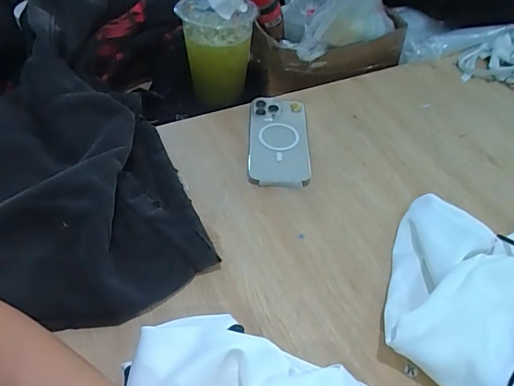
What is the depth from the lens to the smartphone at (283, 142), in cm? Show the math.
Opposite edges: (279, 99), (279, 186)
Real size across the line of sight: about 11.6 cm
Size in pixels = 186 - 99 = 87 px
Focal length: about 420 px
Distance from the camera = focal length * real size / size in pixels = 420 * 11.6 / 87 = 56.0 cm
